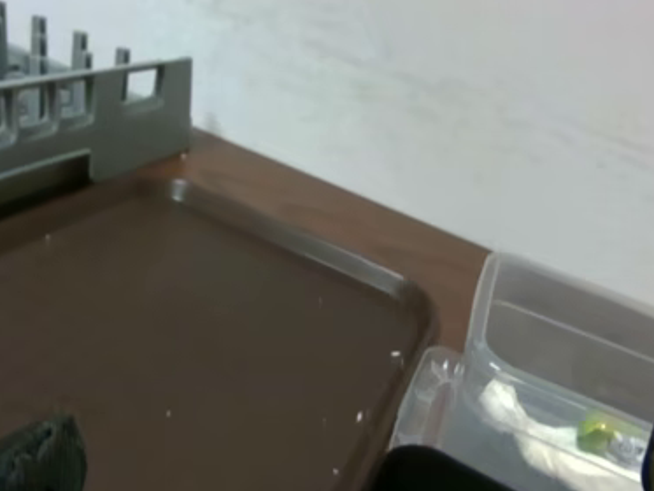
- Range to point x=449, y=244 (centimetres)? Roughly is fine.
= 60
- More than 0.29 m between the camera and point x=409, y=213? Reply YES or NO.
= YES
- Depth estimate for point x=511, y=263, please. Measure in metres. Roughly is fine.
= 0.36
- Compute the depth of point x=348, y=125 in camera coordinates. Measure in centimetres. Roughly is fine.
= 63
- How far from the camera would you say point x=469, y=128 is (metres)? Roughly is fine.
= 0.58
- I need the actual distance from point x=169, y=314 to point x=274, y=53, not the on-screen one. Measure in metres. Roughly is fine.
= 0.36
